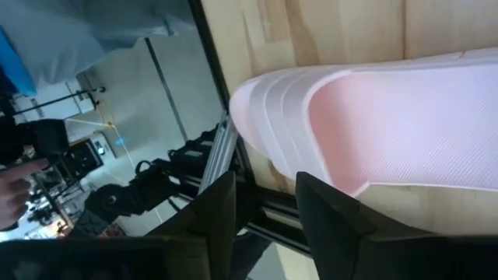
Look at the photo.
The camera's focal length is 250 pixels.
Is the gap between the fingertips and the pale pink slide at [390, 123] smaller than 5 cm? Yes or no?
No.
